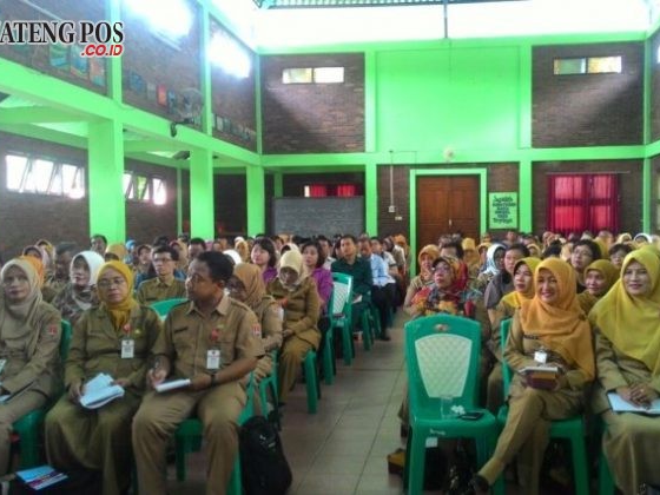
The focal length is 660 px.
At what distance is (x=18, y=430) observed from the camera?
3.17m

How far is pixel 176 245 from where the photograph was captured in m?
7.37

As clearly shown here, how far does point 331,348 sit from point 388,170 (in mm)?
9832

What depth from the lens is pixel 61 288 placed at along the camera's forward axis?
498cm

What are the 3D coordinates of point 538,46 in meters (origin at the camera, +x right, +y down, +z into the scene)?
(4.52, -4.36, 14.16)

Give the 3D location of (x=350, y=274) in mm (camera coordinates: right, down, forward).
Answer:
(225, 289, 7138)

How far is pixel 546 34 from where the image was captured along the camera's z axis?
14.0m

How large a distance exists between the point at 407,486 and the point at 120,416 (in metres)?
1.45

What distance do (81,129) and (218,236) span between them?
275 inches

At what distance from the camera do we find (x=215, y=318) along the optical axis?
325 cm

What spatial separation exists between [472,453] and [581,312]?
2.98ft

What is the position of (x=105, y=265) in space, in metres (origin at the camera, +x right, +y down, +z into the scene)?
(-1.19, 0.10, 3.49)

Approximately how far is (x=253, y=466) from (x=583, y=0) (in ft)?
45.1

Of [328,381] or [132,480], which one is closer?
[132,480]

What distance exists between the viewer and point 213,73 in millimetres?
12623

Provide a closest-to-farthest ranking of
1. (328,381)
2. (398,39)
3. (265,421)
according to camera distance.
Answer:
(265,421) → (328,381) → (398,39)

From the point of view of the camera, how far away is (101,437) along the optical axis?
3.05m

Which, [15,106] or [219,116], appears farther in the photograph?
[219,116]

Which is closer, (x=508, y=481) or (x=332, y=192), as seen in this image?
(x=508, y=481)

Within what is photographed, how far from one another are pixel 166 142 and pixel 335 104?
17.4 feet

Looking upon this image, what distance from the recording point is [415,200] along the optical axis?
49.2 feet

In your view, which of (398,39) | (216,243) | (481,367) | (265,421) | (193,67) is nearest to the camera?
(265,421)

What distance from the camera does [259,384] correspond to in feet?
12.4
